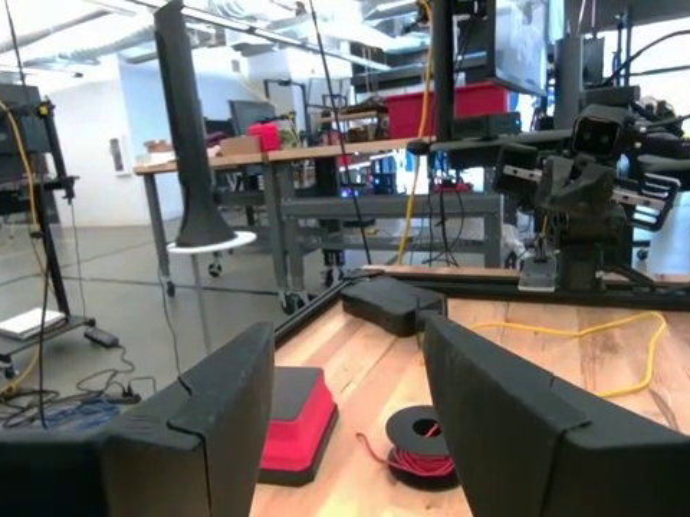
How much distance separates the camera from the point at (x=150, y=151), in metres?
3.25
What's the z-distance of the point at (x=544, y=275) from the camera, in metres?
0.76
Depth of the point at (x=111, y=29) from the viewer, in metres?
5.45
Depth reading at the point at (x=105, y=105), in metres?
5.56
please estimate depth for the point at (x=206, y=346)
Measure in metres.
2.17
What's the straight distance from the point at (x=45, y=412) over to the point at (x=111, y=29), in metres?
5.20
